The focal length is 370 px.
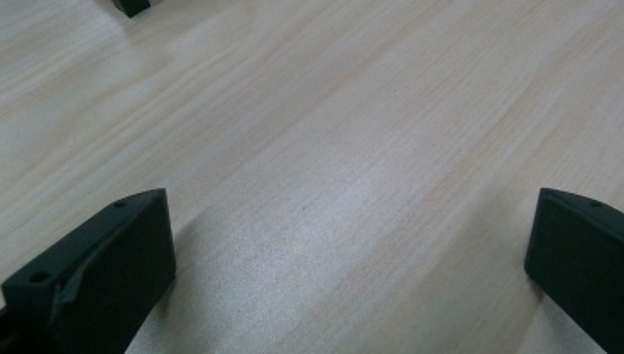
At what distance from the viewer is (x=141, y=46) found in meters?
0.137

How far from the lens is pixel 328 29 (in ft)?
0.462

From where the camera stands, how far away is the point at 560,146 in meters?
0.117

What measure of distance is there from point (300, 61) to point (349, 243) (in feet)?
0.227

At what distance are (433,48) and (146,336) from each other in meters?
0.132

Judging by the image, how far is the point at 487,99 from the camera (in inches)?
4.96

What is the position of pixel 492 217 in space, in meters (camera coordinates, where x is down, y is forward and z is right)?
(0.012, 0.107, 0.053)

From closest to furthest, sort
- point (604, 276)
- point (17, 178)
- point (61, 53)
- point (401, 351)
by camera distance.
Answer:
point (604, 276)
point (401, 351)
point (17, 178)
point (61, 53)

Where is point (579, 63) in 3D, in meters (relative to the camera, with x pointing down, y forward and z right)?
(-0.041, 0.133, 0.097)

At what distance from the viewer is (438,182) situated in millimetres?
112

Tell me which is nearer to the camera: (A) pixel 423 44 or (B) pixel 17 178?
(B) pixel 17 178

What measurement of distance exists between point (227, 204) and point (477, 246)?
0.240 feet

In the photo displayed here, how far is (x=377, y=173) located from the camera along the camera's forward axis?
11.4cm

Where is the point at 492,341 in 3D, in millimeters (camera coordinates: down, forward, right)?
(42, 92, 46)

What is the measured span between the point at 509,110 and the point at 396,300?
76 millimetres

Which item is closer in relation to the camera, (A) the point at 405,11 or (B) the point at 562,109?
(B) the point at 562,109

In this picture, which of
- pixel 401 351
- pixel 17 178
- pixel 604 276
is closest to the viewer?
pixel 604 276

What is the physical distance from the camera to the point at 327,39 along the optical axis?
0.454 ft

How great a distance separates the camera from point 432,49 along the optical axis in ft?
0.445

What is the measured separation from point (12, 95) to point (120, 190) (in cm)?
5.9

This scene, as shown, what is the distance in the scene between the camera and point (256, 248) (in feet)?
0.340

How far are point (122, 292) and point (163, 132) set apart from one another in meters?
0.068

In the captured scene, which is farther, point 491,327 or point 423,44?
point 423,44
